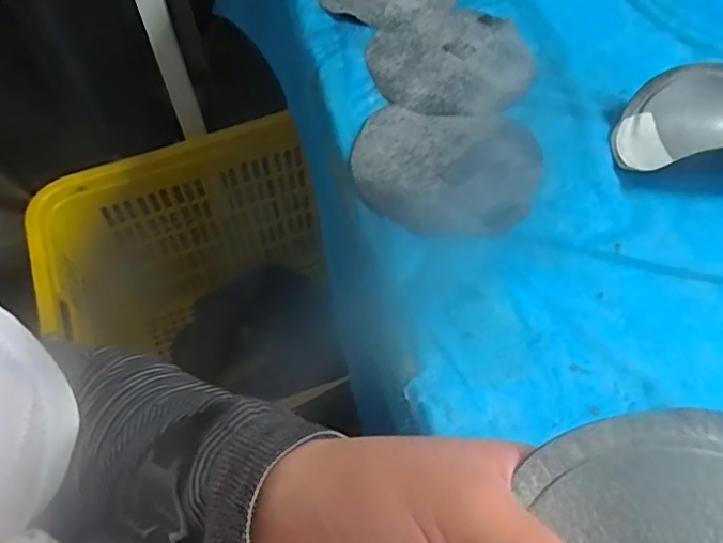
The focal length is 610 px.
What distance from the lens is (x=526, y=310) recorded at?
1.384 feet

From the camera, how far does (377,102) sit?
1.771 ft

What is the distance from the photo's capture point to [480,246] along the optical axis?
1.486 feet

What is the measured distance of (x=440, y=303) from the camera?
42.4 cm

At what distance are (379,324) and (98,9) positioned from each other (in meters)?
0.905

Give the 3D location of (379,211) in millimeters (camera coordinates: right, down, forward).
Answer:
(14, -46, 472)

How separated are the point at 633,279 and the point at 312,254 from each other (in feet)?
3.250

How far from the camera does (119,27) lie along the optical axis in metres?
1.095

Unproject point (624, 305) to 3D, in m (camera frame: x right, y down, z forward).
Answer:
(0.181, 0.023, 0.423)

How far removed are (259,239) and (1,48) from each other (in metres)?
0.577

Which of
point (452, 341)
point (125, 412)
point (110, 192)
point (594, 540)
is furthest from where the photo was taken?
point (110, 192)

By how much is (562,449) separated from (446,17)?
51.2 cm

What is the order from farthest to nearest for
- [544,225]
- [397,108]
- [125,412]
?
1. [397,108]
2. [544,225]
3. [125,412]

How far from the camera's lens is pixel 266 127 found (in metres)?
1.078

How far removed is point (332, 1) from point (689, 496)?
579 mm

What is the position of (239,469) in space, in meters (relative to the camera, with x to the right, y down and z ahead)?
(-0.043, 0.070, 0.216)

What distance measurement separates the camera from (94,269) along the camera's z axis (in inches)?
44.45

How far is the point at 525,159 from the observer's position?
0.499 metres

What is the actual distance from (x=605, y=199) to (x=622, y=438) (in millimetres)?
324

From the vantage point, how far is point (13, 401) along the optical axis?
263 millimetres

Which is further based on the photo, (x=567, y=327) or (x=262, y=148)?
(x=262, y=148)

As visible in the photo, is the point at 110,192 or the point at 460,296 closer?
the point at 460,296

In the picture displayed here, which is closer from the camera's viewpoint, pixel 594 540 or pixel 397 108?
pixel 594 540
